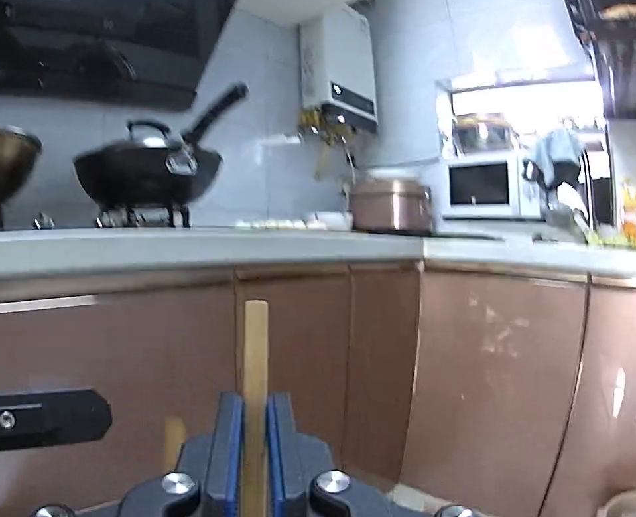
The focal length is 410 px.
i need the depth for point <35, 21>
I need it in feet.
2.1 feet.

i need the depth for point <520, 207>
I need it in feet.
4.2 feet.

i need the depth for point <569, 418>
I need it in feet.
2.5 feet.

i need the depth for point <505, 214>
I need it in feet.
4.4 feet.

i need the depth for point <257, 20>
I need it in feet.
4.3 feet.

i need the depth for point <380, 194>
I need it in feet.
4.6 feet.

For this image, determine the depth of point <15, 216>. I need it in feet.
2.5 feet.

